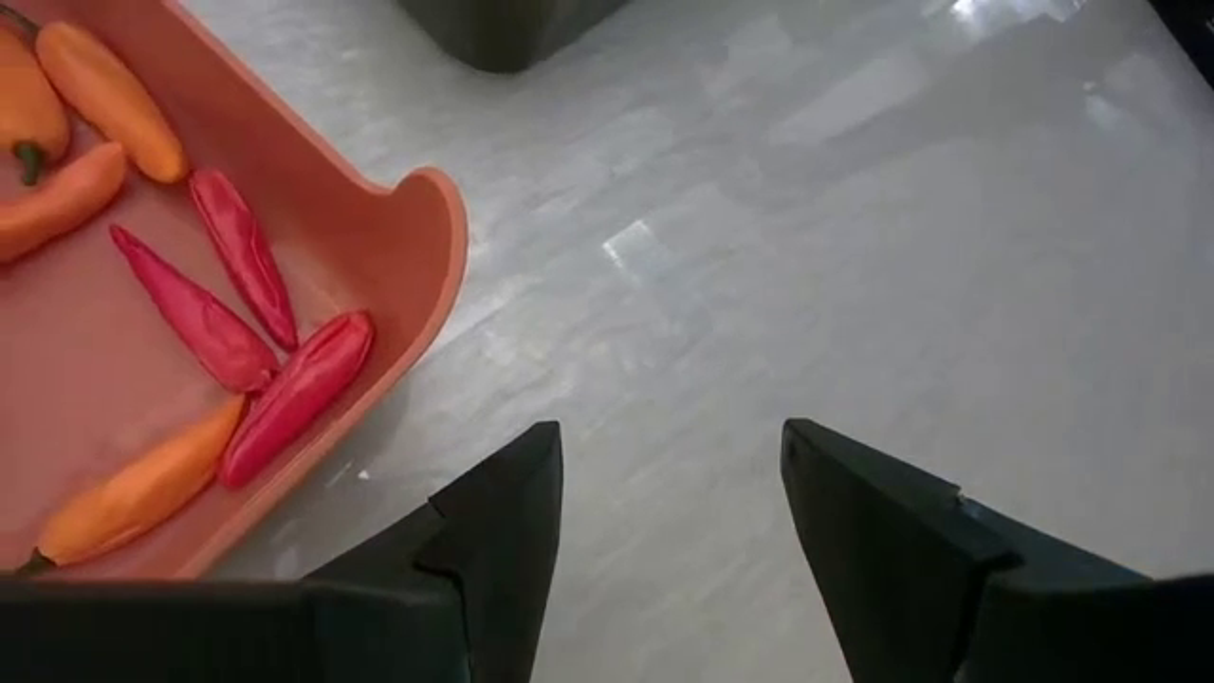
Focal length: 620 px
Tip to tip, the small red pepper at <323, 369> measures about 54 millimeters.
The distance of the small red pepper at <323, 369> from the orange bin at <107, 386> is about 54 millimeters.
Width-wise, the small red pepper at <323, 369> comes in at 14 millimeters.
